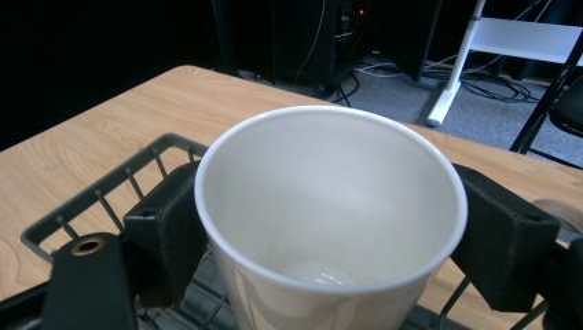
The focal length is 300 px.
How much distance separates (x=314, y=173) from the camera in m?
0.12

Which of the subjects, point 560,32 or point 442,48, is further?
point 442,48

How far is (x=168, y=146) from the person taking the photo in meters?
0.19

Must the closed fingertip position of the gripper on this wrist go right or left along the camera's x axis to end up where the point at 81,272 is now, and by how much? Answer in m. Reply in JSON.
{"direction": "left", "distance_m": 0.048}

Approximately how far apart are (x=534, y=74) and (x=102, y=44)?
2022 mm

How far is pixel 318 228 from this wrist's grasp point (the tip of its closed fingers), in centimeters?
3.1

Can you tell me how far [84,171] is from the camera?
1.042ft

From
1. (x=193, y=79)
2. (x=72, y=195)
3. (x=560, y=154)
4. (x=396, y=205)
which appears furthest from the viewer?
(x=560, y=154)

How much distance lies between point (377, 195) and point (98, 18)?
3.456 feet

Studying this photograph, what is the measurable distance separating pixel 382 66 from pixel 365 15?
32.2 centimetres

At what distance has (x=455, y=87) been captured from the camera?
5.095ft

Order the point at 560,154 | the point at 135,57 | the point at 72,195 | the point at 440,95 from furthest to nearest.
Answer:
the point at 440,95 → the point at 560,154 → the point at 135,57 → the point at 72,195

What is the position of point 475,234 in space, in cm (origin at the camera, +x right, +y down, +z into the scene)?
(4.9, 1.8, 7.8)

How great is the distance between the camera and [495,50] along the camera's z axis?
1.37 m

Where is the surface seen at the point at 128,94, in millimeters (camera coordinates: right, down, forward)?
(-243, -108, 445)

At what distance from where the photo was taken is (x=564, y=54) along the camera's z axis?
48.20 inches

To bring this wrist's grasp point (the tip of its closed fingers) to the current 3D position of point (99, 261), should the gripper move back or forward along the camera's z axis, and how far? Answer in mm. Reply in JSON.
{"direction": "back", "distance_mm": 54}

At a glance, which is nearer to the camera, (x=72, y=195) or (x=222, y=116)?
(x=72, y=195)

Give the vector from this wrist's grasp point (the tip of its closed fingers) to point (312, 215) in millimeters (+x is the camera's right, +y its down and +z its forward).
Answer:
(1, 13, 18)

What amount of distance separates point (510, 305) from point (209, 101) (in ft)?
1.35

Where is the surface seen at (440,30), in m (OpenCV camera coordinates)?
(0.858, -0.769, 1.689)

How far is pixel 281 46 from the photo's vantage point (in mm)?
1334

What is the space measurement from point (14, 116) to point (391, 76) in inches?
66.55

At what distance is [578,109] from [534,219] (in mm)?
891

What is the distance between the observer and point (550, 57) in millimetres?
1250

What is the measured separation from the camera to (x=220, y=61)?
1.32 m

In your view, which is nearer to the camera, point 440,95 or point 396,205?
point 396,205
